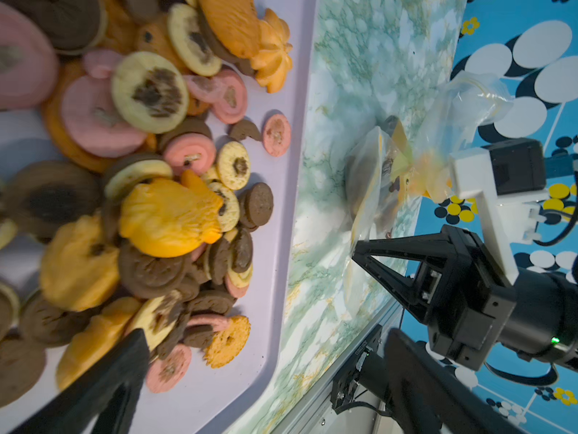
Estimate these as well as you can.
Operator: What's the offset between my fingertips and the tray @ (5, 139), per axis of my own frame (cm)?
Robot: 10.1 centimetres left, 6.6 centimetres up, 3.4 centimetres forward.
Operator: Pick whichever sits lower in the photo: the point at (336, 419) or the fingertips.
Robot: The point at (336, 419).
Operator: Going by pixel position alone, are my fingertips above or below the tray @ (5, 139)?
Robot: Below.
